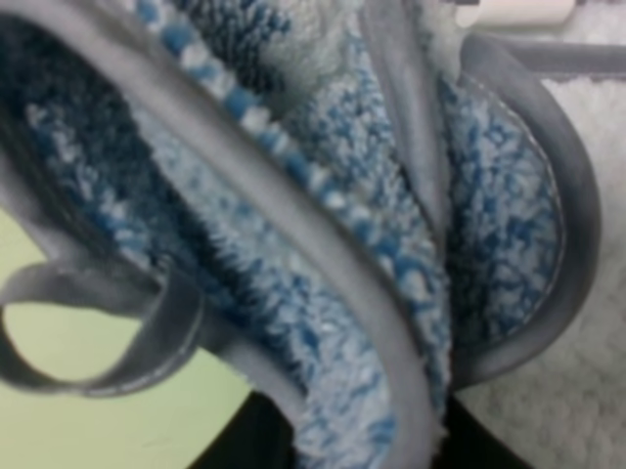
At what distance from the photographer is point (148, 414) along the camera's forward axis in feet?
0.770

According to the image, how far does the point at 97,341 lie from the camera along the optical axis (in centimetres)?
23.8

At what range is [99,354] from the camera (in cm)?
23.7

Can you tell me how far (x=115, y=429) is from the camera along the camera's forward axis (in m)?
0.238

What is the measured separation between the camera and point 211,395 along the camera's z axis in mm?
230
